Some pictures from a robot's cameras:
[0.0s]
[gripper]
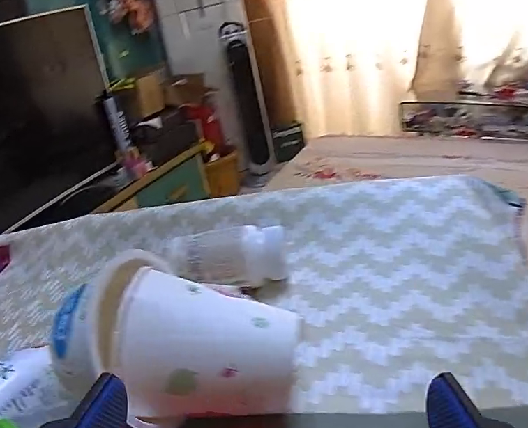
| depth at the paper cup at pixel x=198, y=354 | 19.1 cm |
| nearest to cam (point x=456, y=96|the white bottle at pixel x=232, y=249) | the white bottle at pixel x=232, y=249 |
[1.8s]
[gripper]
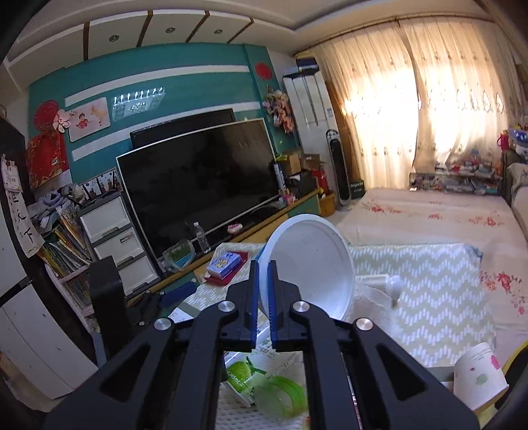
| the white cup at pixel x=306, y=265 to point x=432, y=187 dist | 243.2 cm |
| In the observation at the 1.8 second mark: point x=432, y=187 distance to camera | 166.2 cm |
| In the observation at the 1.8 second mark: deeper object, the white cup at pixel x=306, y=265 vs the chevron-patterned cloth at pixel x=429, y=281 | the chevron-patterned cloth |
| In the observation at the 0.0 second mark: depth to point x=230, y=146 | 245.4 cm |
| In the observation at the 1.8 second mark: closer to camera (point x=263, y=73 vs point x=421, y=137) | point x=421, y=137 |
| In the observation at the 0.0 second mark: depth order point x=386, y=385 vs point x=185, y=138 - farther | point x=185, y=138 |
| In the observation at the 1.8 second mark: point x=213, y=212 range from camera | 168.0 cm |
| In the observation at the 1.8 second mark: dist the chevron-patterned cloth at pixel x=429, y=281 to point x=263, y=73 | 268.2 cm |
